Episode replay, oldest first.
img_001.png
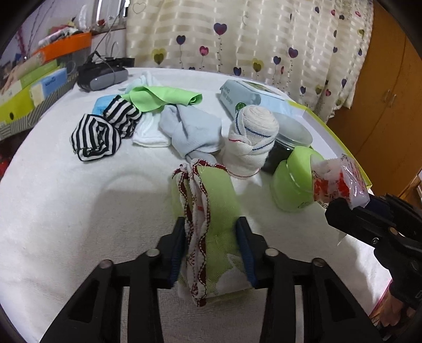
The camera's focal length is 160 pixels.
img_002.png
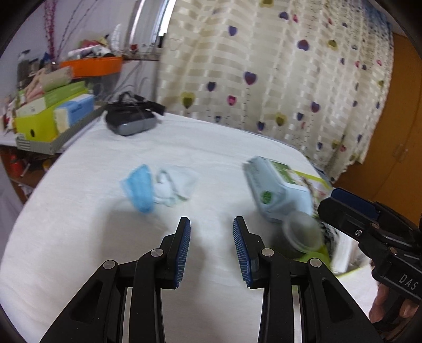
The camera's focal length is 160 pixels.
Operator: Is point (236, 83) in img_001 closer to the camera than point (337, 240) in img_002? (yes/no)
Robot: no
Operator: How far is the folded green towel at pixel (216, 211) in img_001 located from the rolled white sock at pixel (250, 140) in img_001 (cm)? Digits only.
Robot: 7.4
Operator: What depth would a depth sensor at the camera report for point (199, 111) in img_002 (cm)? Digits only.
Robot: 65.1
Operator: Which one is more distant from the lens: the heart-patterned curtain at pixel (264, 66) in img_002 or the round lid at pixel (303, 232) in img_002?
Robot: heart-patterned curtain
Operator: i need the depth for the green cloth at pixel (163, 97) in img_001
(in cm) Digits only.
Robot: 17.1
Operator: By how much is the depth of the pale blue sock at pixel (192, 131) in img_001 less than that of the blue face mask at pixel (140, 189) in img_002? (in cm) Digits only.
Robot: 5.4
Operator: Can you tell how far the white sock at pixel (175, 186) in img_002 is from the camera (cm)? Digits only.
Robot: 22.4
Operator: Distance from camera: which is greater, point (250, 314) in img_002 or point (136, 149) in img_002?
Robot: point (136, 149) in img_002
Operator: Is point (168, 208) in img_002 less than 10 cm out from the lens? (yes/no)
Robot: no
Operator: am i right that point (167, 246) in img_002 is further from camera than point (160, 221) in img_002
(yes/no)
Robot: no
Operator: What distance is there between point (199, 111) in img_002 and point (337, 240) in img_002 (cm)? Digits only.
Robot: 65.1
